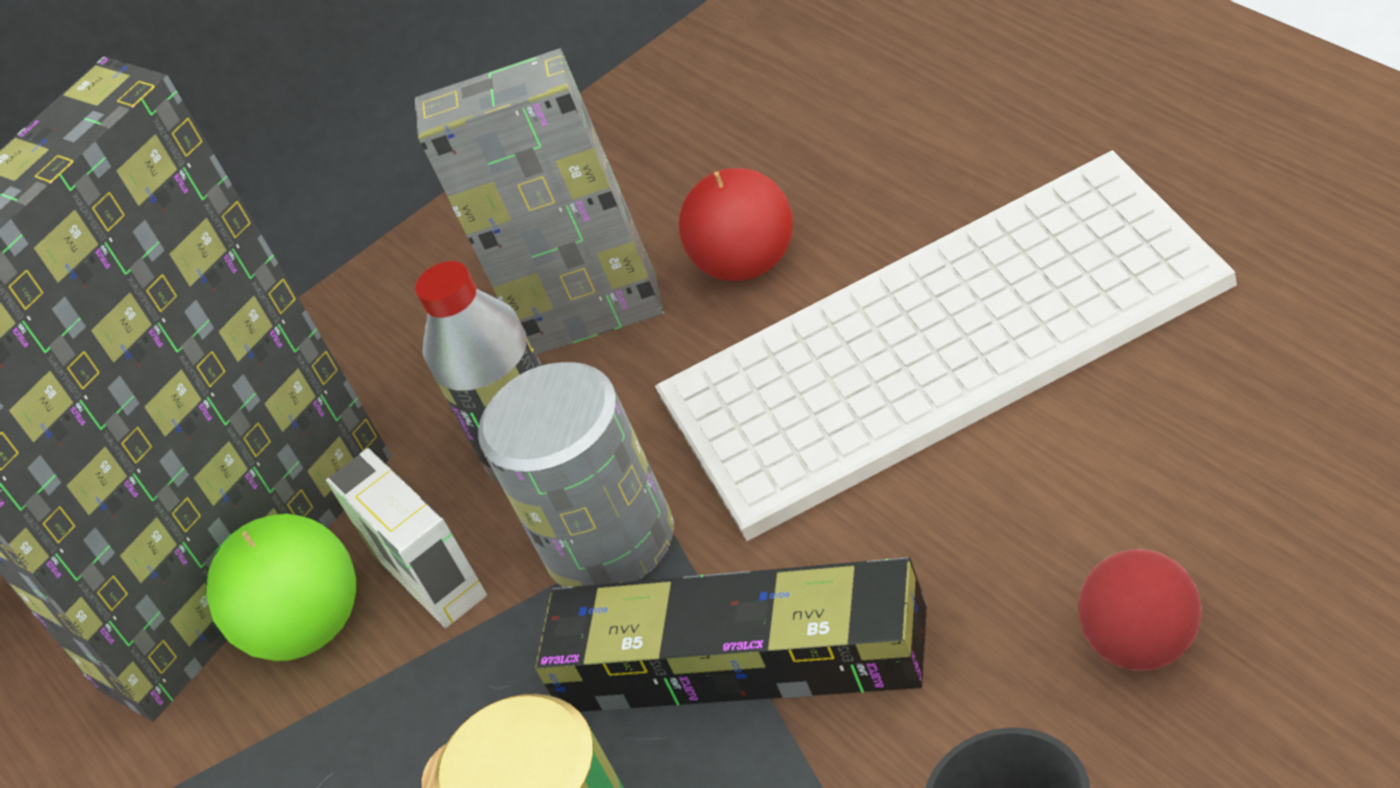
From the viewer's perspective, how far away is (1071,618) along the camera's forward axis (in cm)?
103.8

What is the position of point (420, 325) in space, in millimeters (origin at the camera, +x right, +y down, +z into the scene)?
(-175, -43, 1333)

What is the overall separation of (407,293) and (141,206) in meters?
0.309

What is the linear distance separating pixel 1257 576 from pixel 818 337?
29.3cm

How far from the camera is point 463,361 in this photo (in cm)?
114.0

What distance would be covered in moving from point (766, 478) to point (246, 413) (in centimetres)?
28.6

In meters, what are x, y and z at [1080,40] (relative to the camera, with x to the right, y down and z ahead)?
(0.240, -0.223, 1.337)

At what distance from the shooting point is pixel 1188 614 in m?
0.973

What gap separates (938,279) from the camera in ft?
3.944

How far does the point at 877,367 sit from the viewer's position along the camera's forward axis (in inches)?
46.00

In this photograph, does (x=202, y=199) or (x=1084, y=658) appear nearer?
(x=1084, y=658)

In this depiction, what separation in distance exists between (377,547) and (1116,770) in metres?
0.424

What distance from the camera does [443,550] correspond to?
1.124 meters

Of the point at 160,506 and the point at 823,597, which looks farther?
the point at 160,506

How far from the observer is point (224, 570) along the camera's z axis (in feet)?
3.708

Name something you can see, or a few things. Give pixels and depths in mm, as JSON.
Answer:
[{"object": "box", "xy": [407, 537], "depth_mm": 1110}]

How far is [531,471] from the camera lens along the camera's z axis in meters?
1.060

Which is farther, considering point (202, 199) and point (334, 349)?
point (334, 349)
